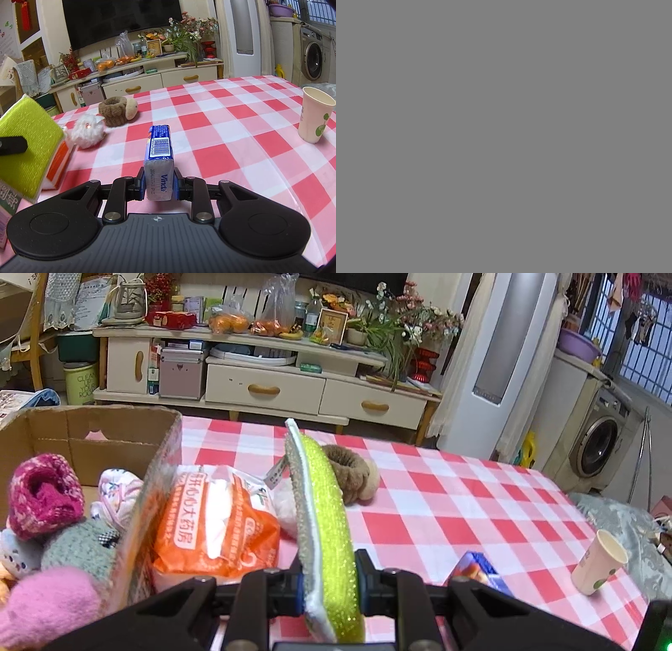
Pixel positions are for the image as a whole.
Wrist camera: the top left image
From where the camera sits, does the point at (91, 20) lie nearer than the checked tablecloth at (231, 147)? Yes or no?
No.
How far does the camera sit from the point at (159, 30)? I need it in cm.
It's roughly 126.1 centimeters from the lens.
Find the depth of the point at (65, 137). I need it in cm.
Estimated at 17.9 centimeters.
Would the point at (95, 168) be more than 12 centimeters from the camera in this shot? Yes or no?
Yes.
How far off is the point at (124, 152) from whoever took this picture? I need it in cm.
24.0 centimeters, roughly.
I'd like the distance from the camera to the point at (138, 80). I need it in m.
Maybe 1.242 meters.
